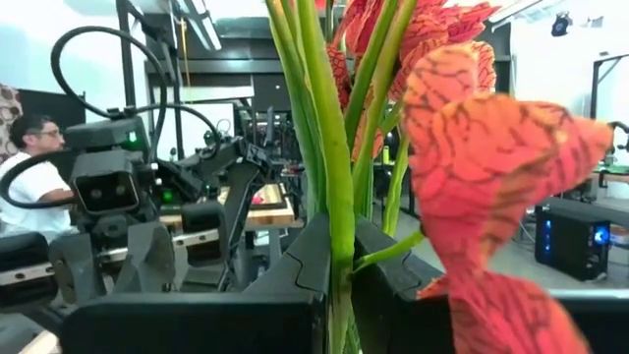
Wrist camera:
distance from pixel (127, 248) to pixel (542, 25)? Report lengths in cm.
Roughly 520.2 cm.
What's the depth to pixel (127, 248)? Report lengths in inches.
Roughly 9.9 in from the viewpoint.
